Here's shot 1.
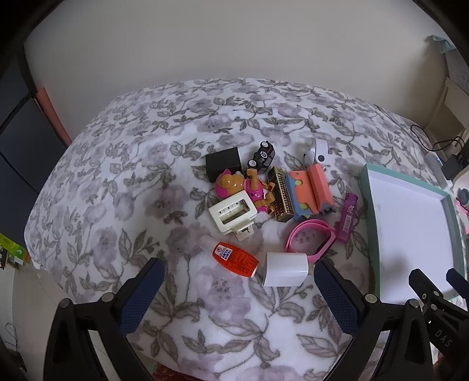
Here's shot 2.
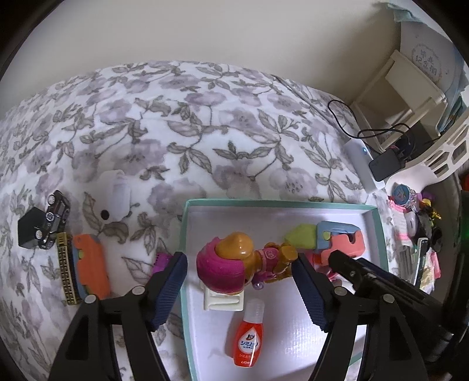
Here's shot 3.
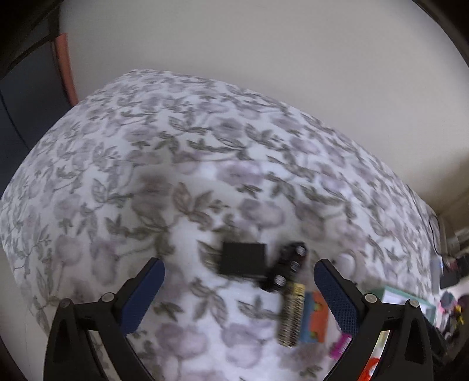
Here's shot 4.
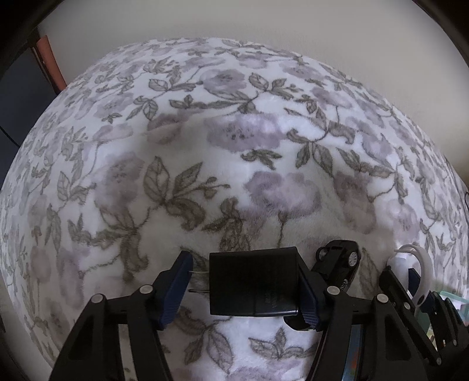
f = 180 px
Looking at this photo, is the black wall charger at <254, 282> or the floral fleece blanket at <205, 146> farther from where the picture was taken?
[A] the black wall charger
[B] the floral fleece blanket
B
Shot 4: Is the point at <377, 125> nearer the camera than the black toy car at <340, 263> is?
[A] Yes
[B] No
B
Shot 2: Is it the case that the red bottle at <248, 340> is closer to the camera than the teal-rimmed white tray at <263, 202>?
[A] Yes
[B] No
A
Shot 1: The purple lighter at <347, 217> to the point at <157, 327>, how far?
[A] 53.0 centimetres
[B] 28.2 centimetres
B
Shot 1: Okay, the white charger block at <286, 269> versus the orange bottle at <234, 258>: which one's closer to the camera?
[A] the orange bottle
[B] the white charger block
B
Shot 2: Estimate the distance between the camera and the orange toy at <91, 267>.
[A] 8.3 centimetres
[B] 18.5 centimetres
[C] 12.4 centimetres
C
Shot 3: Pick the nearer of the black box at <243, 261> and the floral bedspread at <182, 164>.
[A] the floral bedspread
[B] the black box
B
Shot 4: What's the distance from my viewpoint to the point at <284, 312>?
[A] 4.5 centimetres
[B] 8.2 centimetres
B
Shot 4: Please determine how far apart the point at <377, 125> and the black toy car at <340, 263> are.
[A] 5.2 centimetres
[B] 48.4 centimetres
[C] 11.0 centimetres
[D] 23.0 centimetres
D
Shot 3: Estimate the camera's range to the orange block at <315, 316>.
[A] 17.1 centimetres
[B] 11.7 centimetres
A
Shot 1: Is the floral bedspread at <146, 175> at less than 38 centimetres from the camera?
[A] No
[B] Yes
B
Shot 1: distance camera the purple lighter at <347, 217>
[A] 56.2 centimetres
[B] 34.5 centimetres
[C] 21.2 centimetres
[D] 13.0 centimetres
C
